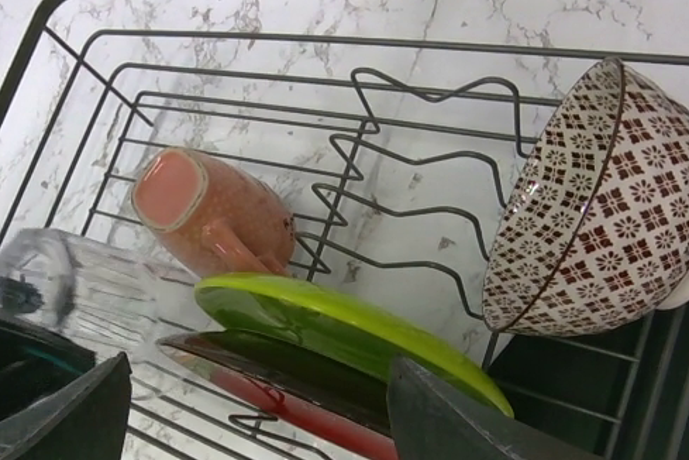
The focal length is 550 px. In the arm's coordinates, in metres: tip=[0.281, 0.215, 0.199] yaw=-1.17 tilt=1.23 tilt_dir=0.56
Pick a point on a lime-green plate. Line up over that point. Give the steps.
Lime-green plate: pixel (334, 325)
Going straight down, the gripper lands at: (324, 399)
Error right in the image: about 0.009 m
Error up in the image: about 0.022 m
Image right, in the arm's axes = (cos(yaw), sin(yaw)) = (cos(-1.17), sin(-1.17)) = (0.390, -0.921)
Image up, in the arm's axes = (-sin(yaw), cos(yaw)) = (0.921, 0.390)
Move = error right * image right + error up * image up = 0.009 * (0.390, -0.921) + 0.022 * (0.921, 0.390) = (0.024, 0.000) m
Goal = tip + move = (0.281, 0.215) + (0.024, 0.000) = (0.305, 0.215) m
Distance to move = sqrt(0.024^2 + 0.000^2) = 0.024 m
Already lined up (within 0.02 m)? 0.024 >= 0.02, so no
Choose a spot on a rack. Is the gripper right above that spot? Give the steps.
Rack: pixel (119, 106)
Going straight down, the gripper lands at: (324, 399)
Error right in the image: about -0.212 m
Error up in the image: about 0.279 m
Image right, in the arm's axes = (cos(yaw), sin(yaw)) = (cos(-1.17), sin(-1.17)) = (0.390, -0.921)
Image up, in the arm's axes = (-sin(yaw), cos(yaw)) = (0.921, 0.390)
Move = error right * image right + error up * image up = -0.212 * (0.390, -0.921) + 0.279 * (0.921, 0.390) = (0.174, 0.304) m
Goal = tip + move = (0.281, 0.215) + (0.174, 0.304) = (0.455, 0.519) m
Distance to move = sqrt(0.174^2 + 0.304^2) = 0.350 m
Lined up (within 0.02 m)? 0.350 >= 0.02, so no
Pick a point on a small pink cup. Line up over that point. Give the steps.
Small pink cup: pixel (216, 216)
Going straight down, the gripper lands at: (324, 399)
Error right in the image: about -0.062 m
Error up in the image: about 0.098 m
Image right, in the arm's axes = (cos(yaw), sin(yaw)) = (cos(-1.17), sin(-1.17)) = (0.390, -0.921)
Image up, in the arm's axes = (-sin(yaw), cos(yaw)) = (0.921, 0.390)
Move = error right * image right + error up * image up = -0.062 * (0.390, -0.921) + 0.098 * (0.921, 0.390) = (0.066, 0.095) m
Goal = tip + move = (0.281, 0.215) + (0.066, 0.095) = (0.347, 0.310) m
Distance to move = sqrt(0.066^2 + 0.095^2) = 0.116 m
Already lined up (within 0.02 m)? 0.116 >= 0.02, so no
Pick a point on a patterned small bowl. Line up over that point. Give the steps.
Patterned small bowl: pixel (610, 212)
Going straight down, the gripper lands at: (324, 399)
Error right in the image: about 0.100 m
Error up in the image: about 0.052 m
Image right, in the arm's axes = (cos(yaw), sin(yaw)) = (cos(-1.17), sin(-1.17)) = (0.390, -0.921)
Image up, in the arm's axes = (-sin(yaw), cos(yaw)) = (0.921, 0.390)
Move = error right * image right + error up * image up = 0.100 * (0.390, -0.921) + 0.052 * (0.921, 0.390) = (0.087, -0.072) m
Goal = tip + move = (0.281, 0.215) + (0.087, -0.072) = (0.368, 0.143) m
Distance to move = sqrt(0.087^2 + (-0.072)^2) = 0.113 m
Already lined up (within 0.02 m)? 0.113 >= 0.02, so no
